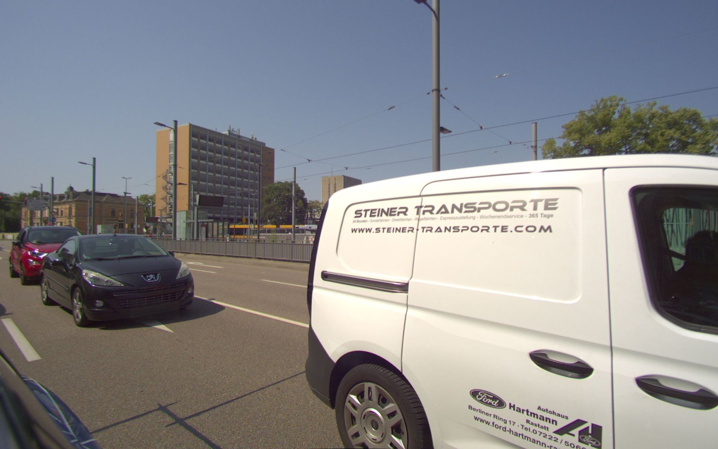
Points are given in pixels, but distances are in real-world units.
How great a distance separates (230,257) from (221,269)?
189 inches

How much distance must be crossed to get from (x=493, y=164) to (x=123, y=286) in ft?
18.8

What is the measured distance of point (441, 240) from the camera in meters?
1.98

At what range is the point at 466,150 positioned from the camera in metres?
1.94

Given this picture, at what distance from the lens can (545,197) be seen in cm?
164

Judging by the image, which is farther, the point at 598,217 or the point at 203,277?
the point at 203,277

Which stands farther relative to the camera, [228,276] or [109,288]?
[228,276]

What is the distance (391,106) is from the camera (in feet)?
7.09

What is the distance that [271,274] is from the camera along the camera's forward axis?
13875 millimetres

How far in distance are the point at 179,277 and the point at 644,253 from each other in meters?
6.61

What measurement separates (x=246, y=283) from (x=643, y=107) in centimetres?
1074

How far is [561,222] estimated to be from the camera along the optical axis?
1.57m

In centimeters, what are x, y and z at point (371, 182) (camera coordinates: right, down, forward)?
(12, -26, 245)

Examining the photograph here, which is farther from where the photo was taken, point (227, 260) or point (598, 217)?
point (227, 260)

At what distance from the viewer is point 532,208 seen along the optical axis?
1665 mm

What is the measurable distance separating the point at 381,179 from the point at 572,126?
1.10m

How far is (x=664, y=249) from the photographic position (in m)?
1.36

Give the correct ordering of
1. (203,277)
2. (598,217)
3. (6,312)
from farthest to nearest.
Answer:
(203,277)
(6,312)
(598,217)

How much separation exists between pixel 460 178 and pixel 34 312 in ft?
26.9

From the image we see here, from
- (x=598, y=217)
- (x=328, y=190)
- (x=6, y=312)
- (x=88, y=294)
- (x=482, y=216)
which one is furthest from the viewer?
(x=6, y=312)

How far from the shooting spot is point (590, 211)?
61.9 inches

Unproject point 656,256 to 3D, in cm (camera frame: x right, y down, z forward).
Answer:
(111, 12, 136)

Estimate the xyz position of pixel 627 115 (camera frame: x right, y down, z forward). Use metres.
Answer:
(1.10, -0.42, 1.50)
